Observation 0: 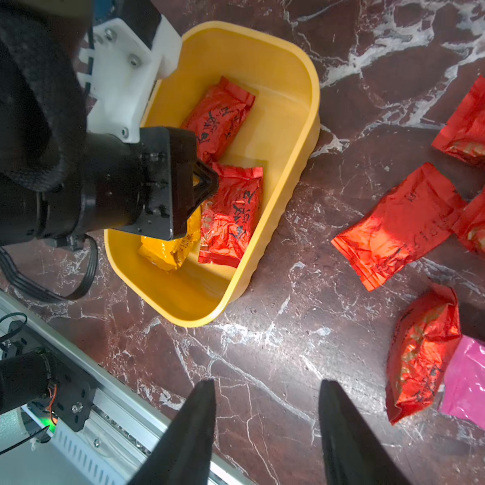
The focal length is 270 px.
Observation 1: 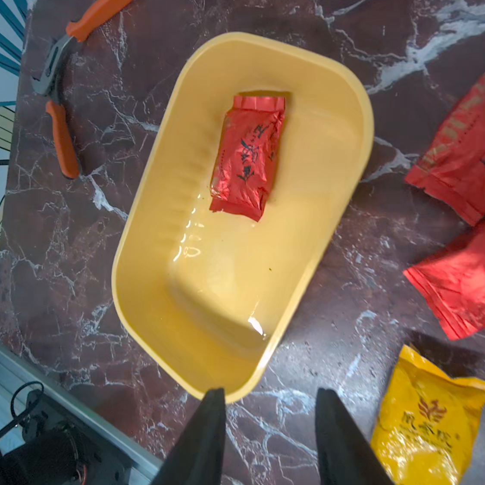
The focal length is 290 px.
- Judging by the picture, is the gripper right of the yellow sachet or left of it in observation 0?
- Right
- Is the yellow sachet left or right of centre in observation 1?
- Right
